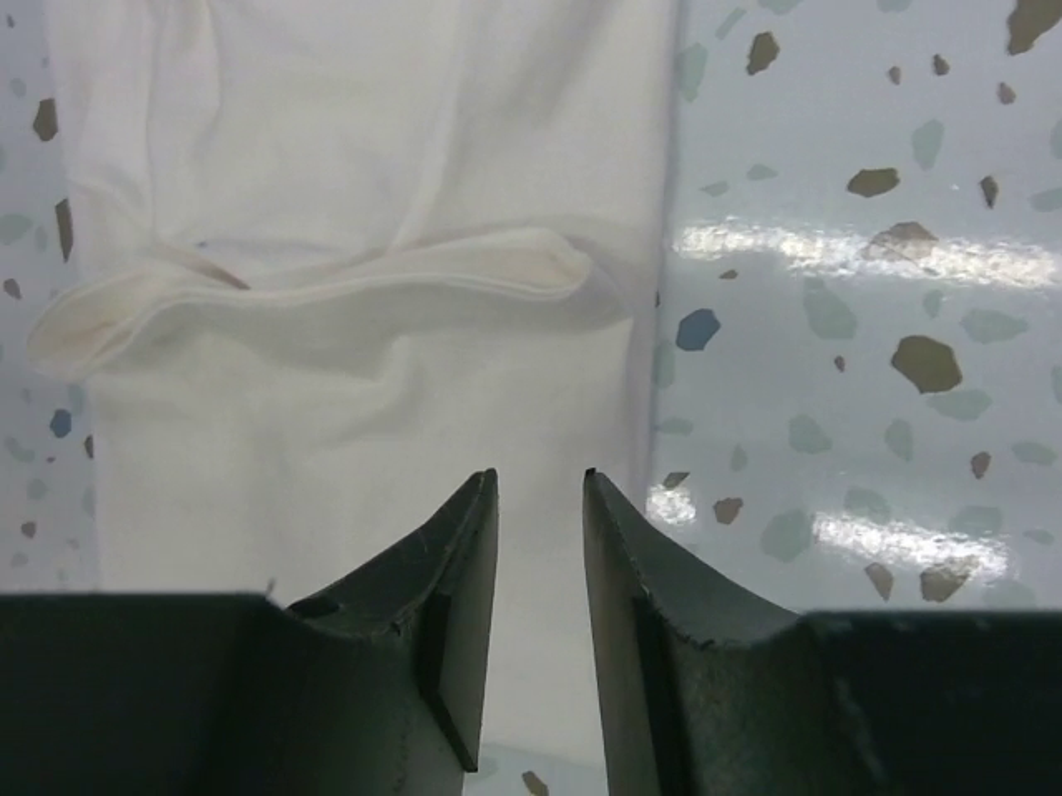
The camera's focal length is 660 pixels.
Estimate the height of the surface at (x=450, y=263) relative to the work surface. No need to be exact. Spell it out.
Zero centimetres
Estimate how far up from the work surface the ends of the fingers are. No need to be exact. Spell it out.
Nine centimetres
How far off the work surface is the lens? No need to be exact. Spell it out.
Twenty-three centimetres
